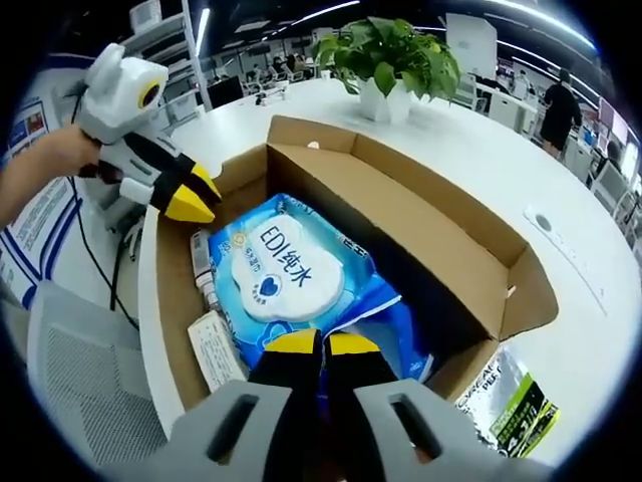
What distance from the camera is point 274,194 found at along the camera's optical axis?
27.7 centimetres

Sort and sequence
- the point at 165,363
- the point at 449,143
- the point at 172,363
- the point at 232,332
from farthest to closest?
the point at 449,143
the point at 165,363
the point at 232,332
the point at 172,363

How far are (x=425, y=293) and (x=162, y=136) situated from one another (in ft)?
0.89

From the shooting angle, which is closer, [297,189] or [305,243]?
[305,243]

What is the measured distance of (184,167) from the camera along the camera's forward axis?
169 millimetres

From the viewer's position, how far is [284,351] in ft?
0.28

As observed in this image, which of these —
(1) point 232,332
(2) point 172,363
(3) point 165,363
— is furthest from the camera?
(3) point 165,363

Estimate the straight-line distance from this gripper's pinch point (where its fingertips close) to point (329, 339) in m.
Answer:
0.03

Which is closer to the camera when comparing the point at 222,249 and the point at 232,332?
the point at 232,332

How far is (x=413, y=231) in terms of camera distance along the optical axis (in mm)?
144

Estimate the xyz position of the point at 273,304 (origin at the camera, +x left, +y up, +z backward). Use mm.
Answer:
(32, -45, -133)

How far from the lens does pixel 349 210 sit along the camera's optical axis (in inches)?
5.85

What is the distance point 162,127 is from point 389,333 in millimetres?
2356

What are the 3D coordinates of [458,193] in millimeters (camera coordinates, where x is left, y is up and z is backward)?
(-161, 52, -207)

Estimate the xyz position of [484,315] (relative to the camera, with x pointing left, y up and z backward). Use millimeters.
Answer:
(-87, -42, -83)

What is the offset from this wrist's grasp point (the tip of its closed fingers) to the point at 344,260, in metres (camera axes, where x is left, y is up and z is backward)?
(-0.004, 0.040, -0.012)

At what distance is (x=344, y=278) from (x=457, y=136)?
0.53m

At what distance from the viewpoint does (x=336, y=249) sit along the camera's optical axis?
0.15m

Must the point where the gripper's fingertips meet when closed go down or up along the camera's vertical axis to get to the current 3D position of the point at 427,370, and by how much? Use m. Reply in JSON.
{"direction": "down", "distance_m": 0.029}

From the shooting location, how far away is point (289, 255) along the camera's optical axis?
0.16 m

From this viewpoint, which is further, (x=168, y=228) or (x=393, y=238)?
(x=168, y=228)

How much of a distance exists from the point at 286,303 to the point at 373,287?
56 millimetres

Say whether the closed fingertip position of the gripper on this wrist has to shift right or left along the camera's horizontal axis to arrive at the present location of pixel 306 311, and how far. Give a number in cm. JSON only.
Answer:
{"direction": "left", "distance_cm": 2.1}

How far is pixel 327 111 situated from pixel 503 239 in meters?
0.61

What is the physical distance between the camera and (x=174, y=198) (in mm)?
145

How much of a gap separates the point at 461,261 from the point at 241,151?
19.82 inches

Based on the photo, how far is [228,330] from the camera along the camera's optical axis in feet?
0.43
